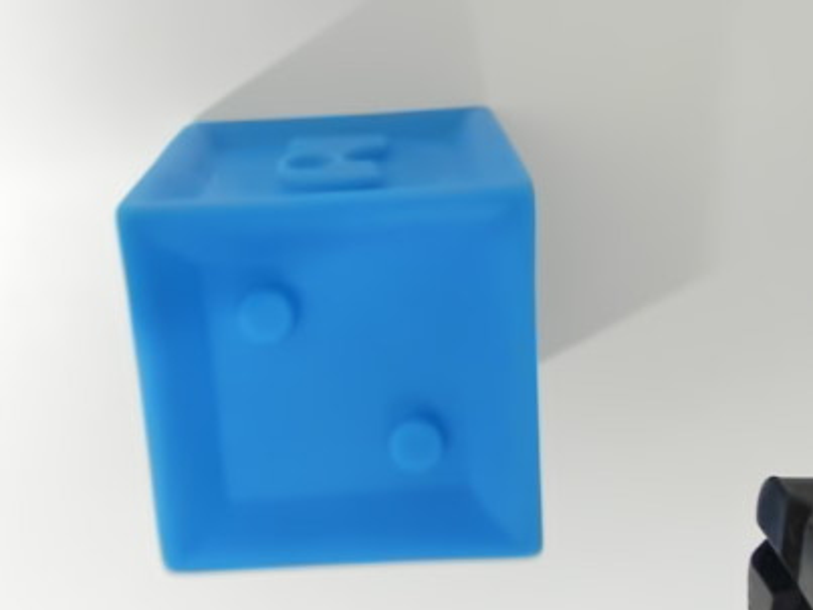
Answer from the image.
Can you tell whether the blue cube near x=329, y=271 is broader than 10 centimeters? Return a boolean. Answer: False
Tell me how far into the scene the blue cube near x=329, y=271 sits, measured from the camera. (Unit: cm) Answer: Approx. 13.2 centimeters.
